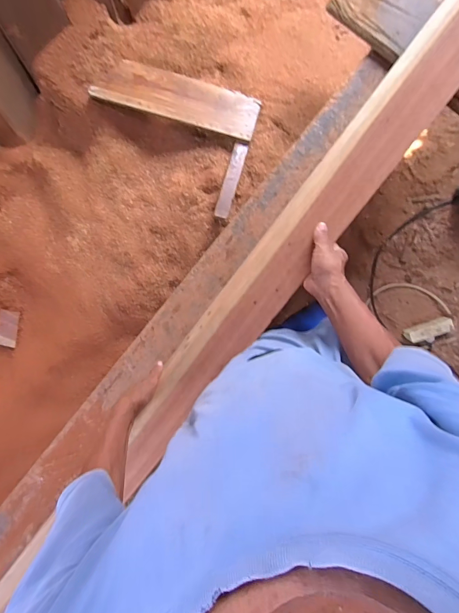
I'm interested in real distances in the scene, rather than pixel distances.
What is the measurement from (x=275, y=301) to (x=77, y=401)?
66.7cm

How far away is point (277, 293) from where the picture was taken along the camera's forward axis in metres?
0.666

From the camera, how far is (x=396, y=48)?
698 millimetres

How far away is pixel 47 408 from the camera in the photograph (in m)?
1.004

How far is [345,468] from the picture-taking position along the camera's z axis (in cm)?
23.6

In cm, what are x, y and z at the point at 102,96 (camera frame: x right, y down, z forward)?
(-30.5, -50.1, 78.1)

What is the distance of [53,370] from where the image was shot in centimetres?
92.3

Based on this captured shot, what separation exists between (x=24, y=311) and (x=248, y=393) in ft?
2.629

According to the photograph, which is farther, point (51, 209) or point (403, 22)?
point (51, 209)

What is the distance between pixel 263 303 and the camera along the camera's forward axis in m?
0.665

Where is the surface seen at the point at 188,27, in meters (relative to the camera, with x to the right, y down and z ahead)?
(-0.104, -0.693, 0.823)

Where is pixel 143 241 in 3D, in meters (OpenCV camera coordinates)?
(-0.219, -0.164, 0.840)

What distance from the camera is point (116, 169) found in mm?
838

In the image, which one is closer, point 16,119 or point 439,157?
point 16,119

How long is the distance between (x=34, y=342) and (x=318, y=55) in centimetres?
113.3

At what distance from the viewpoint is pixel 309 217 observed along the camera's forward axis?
630 mm

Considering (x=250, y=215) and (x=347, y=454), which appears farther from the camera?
(x=250, y=215)

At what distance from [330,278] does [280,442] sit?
357 millimetres

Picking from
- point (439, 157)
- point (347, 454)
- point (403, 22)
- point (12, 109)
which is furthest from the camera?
point (439, 157)

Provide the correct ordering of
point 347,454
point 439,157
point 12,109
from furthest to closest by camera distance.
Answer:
point 439,157 → point 12,109 → point 347,454

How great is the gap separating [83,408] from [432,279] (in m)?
1.270

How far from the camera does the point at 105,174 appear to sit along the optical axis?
0.842m

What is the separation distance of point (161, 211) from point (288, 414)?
0.647 metres
